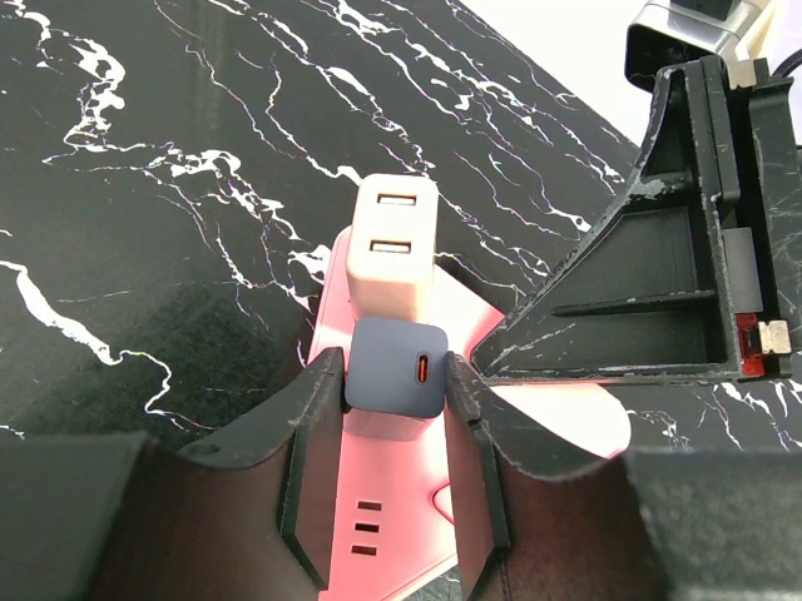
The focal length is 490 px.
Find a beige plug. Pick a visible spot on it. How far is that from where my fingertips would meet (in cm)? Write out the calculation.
Where the fingertips would meet: pixel (396, 368), depth ≈ 14.9 cm
Beige plug: pixel (391, 247), depth ≈ 14.9 cm
Forward = object depth - fingertip depth = 14.9 - 14.9 = 0.0 cm
Right of the fingertips ≈ -0.1 cm
Down from the fingertips ≈ -3.7 cm
Total distance = sqrt(forward^2 + right^2 + down^2) = sqrt(0.0^2 + (-0.1)^2 + (-3.7)^2) = 3.7 cm
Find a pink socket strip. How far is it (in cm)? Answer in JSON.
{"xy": [394, 531], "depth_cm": 14.9}
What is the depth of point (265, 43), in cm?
27.1
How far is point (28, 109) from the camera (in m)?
0.203
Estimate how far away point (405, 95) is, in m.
0.297
